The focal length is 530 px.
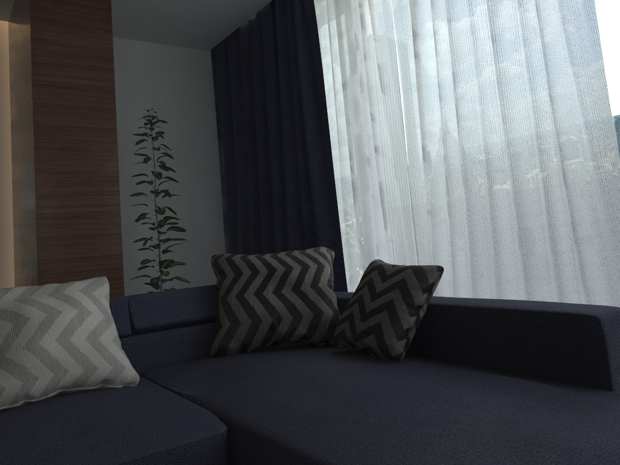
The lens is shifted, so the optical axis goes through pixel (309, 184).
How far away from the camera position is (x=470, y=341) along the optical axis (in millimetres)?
1844

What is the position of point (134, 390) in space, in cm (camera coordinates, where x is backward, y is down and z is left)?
(-181, 70, 59)

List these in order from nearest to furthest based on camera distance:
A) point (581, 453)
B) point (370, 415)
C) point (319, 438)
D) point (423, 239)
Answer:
point (581, 453)
point (319, 438)
point (370, 415)
point (423, 239)

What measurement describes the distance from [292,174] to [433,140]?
126 centimetres

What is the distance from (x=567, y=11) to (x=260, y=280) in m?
1.73

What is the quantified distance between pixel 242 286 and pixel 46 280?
126cm

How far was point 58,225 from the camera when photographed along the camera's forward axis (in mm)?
2987

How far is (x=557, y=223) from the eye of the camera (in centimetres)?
227

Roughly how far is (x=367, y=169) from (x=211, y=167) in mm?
1863

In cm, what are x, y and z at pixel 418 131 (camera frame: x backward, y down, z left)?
(-294, -30, -60)

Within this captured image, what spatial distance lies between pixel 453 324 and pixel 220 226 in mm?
3071

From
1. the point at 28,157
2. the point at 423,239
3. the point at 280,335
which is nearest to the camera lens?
the point at 280,335

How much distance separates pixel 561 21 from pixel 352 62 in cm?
138

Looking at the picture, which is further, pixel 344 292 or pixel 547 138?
pixel 344 292

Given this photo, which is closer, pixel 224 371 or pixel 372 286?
pixel 224 371

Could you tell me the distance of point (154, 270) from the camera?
4.30m

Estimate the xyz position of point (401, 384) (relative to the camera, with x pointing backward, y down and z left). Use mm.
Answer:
(-1557, 582, -265)

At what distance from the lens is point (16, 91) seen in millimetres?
3590

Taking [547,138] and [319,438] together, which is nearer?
[319,438]

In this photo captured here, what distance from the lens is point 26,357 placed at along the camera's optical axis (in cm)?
173

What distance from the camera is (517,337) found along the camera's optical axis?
1.69 m

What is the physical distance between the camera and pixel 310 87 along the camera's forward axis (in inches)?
144

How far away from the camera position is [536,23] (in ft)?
7.77
